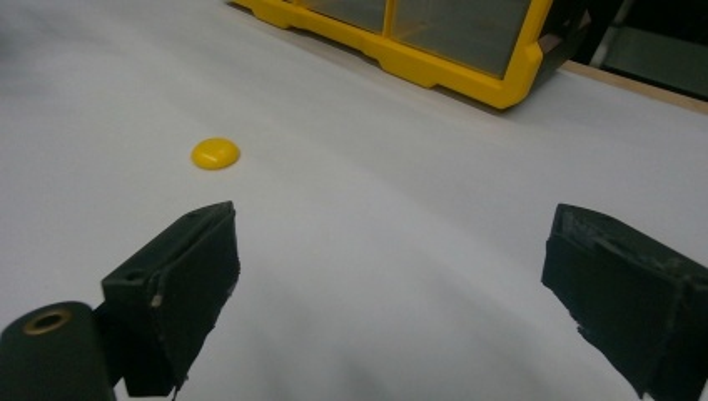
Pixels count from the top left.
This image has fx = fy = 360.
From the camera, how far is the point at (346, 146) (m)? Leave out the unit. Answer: 0.248
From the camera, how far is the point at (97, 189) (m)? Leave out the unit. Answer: 0.201
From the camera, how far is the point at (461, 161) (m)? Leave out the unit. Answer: 0.244
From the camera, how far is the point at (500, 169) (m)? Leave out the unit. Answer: 0.239
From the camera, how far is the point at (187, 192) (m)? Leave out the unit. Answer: 0.204
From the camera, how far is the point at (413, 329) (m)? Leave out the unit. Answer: 0.153
